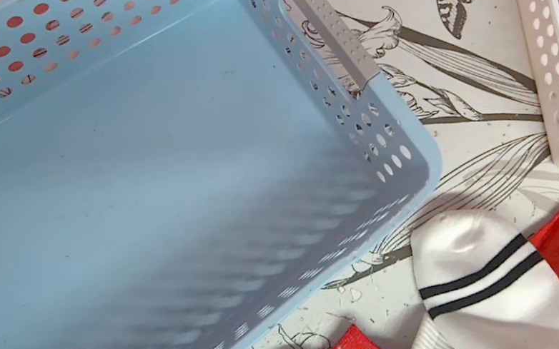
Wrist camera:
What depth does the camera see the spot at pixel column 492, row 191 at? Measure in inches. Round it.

Roughly 13 in from the viewpoint.

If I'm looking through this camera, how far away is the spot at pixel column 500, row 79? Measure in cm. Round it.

It's roughly 36 cm from the lens.

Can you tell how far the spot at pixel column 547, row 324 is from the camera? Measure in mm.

The camera is 270 mm from the spot at pixel column 547, row 324.

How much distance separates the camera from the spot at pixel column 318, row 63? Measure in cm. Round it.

I'd estimate 31 cm.

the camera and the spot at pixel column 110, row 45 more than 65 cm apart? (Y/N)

N

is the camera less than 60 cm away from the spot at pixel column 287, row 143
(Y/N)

Y

